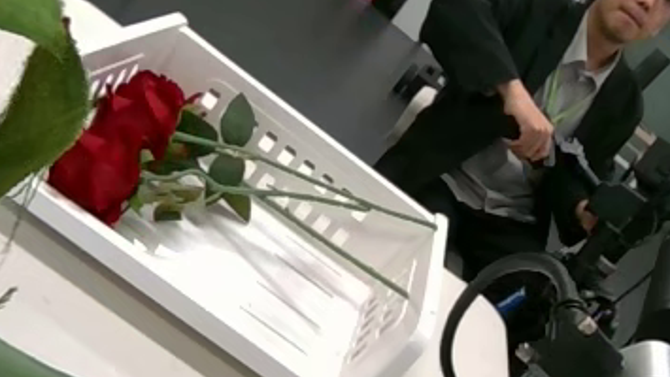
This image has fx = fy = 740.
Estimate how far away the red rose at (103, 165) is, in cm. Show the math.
Actual size ≈ 5.9 cm
Edge pixels: (77, 204), (121, 140)
Size in the image = √((121 − 77)² + (204 − 140)²) = 78 px
Depth = focal length × actual size ÷ size in the image = 740 × 5.9 ÷ 78 = 56.0 cm
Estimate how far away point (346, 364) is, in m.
0.66
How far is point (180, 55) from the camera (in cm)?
76.6
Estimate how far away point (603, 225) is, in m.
1.10
